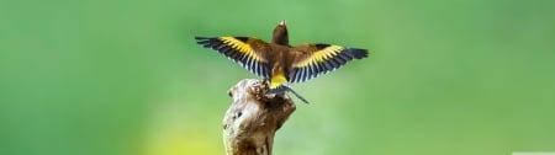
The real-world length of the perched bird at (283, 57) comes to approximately 0.21 m.
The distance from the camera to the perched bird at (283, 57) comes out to 1.53 m.
